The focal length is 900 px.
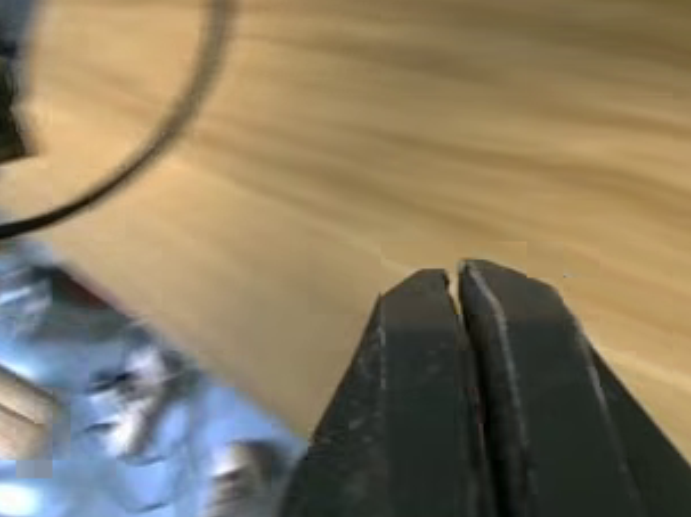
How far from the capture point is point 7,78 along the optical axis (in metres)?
0.21

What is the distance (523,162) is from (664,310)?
8.4 cm

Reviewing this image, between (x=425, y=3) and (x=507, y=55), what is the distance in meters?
0.06

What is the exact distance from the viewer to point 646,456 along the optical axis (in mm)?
69

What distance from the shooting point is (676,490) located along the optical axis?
0.07 metres

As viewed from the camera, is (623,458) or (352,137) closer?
(623,458)

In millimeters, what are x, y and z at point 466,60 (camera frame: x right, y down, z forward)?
(51, -84, 371)

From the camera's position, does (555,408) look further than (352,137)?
No

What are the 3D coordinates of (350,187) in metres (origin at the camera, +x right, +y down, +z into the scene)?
(0.003, -0.033, 0.413)

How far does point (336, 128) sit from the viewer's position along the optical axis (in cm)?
42.7

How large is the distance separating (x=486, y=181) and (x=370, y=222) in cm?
6.6

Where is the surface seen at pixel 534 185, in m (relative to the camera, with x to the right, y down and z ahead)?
(0.072, -0.028, 0.333)

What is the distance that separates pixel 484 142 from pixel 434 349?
289 millimetres

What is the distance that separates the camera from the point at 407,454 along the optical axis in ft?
0.22

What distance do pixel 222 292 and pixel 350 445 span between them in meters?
0.41

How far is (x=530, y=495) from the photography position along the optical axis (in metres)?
0.06

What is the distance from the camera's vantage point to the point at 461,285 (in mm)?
88

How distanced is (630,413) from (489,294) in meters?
0.02

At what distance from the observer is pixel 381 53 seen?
41.2cm

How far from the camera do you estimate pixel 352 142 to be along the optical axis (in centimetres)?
41.7
